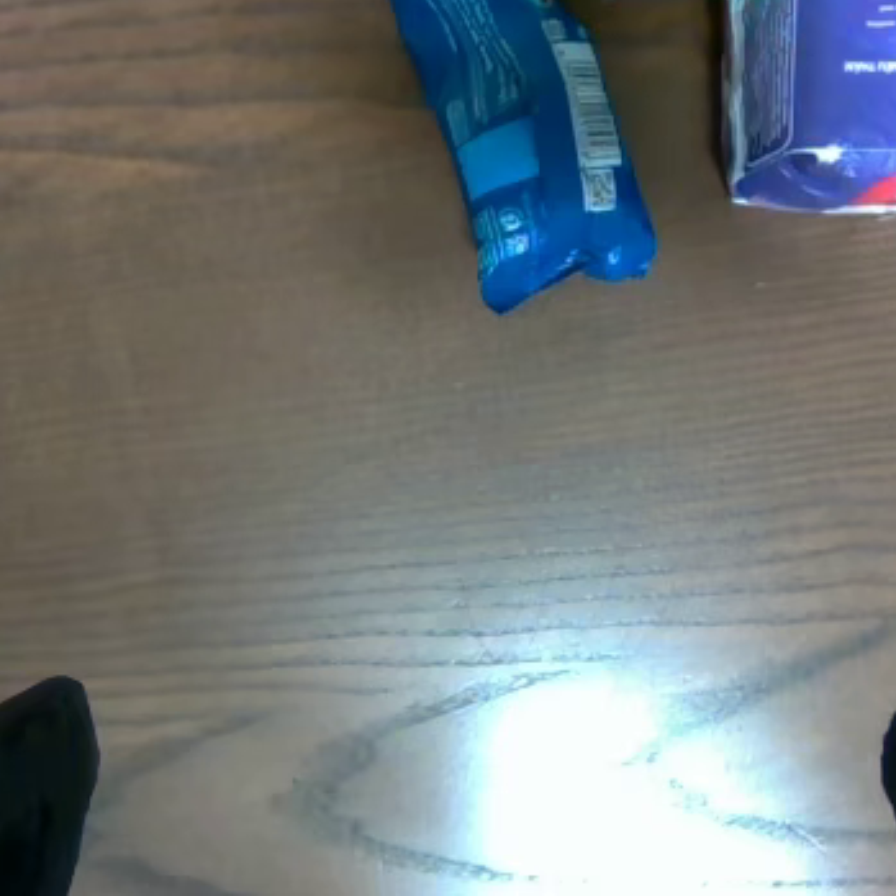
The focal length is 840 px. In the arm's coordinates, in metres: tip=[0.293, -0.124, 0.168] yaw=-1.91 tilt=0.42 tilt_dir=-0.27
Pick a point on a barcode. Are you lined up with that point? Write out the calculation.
Barcode: at (584, 78)
Where the gripper would land: (496, 519)
Error right in the image ~ 0.023 m
Error up in the image ~ 0.129 m
Image right, in the arm's axes = (cos(yaw), sin(yaw)) = (cos(-1.91), sin(-1.91)) = (-0.333, -0.943)
Image up, in the arm's axes = (-sin(yaw), cos(yaw)) = (0.943, -0.333)
Move = error right * image right + error up * image up = 0.023 * (-0.333, -0.943) + 0.129 * (0.943, -0.333) = (0.114, -0.065) m
Target = tip + move = (0.293, -0.124) + (0.114, -0.065) = (0.407, -0.189) m
Length of the move = sqrt(0.114**2 + (-0.065)**2) = 0.131 m
Lined up (within 0.02 m)? 0.131 >= 0.02, so no
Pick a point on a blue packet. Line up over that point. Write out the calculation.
Blue packet: at (496, 44)
Where the gripper would land: (496, 519)
Error right in the image ~ 0.000 m
Error up in the image ~ 0.139 m
Image right, in the arm's axes = (cos(yaw), sin(yaw)) = (cos(-1.91), sin(-1.91)) = (-0.333, -0.943)
Image up, in the arm's axes = (-sin(yaw), cos(yaw)) = (0.943, -0.333)
Move = error right * image right + error up * image up = 0.000 * (-0.333, -0.943) + 0.139 * (0.943, -0.333) = (0.131, -0.046) m
Target = tip + move = (0.293, -0.124) + (0.131, -0.046) = (0.424, -0.170) m
Length of the move = sqrt(0.131**2 + (-0.046)**2) = 0.139 m
Lined up before the move (within 0.02 m)? 0.139 >= 0.02, so no
